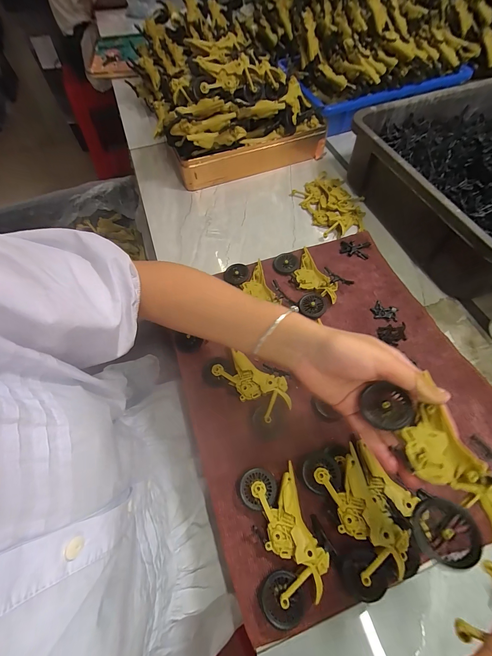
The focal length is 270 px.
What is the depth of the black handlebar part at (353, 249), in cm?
42.9
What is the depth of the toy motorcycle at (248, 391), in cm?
32.1
